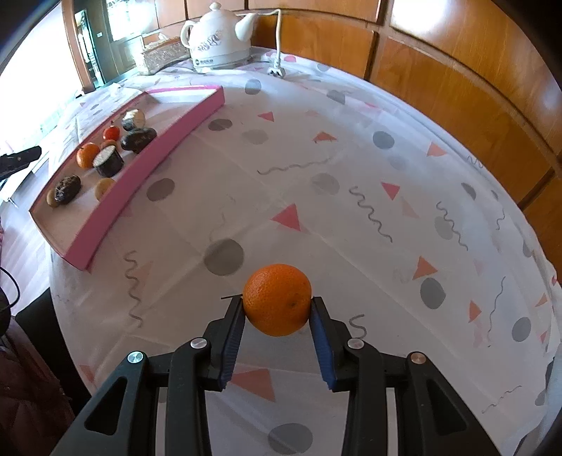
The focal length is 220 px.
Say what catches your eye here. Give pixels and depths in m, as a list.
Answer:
- shallow pink-rimmed cardboard tray (148,154): 0.182 m
- round orange mandarin (278,300): 0.107 m

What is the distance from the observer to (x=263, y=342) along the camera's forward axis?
13.8 centimetres

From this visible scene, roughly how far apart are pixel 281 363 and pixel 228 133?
0.249 metres

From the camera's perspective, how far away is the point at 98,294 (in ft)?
0.459

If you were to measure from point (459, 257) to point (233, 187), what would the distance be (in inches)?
10.02

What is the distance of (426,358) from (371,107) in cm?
30.4

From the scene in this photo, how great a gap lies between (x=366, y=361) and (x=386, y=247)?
0.450ft

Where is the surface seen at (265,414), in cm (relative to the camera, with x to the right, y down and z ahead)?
(-0.7, 11.3, 11.1)

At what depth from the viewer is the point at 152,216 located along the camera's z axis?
0.178 meters

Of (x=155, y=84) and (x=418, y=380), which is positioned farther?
(x=155, y=84)

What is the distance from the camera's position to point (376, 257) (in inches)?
6.83

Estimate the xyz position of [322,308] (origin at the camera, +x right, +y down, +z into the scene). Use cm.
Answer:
(2.3, 3.2, 10.3)

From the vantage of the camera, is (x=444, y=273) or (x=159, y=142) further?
(x=159, y=142)

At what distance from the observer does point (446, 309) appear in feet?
0.493

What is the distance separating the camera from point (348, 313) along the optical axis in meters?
0.151

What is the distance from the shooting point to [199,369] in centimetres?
6.6

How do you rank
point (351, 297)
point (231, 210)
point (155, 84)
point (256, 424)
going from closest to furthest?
point (256, 424), point (351, 297), point (231, 210), point (155, 84)

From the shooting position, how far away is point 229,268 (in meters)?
0.162
